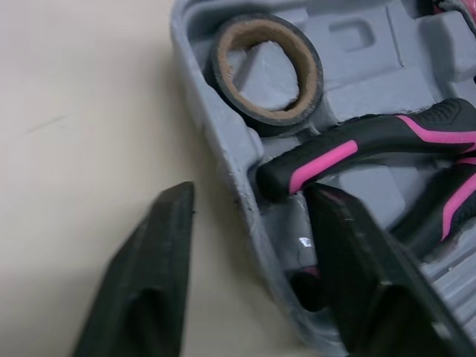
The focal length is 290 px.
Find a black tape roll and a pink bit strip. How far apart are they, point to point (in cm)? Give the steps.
Black tape roll: pixel (245, 31), depth ≈ 10.0 cm
Pink bit strip: pixel (347, 149), depth ≈ 9.7 cm
Offset across the image ≈ 5.3 cm
Depth offset = 10.0 − 9.7 = 0.3 cm
Distance = √(offset across the image² + depth offset²) = √(5.3² + 0.3²) = 5.3 cm
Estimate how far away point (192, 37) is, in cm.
10.1
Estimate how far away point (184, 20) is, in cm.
9.4
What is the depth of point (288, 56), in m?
0.106
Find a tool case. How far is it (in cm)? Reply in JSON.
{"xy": [394, 56], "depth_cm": 12.5}
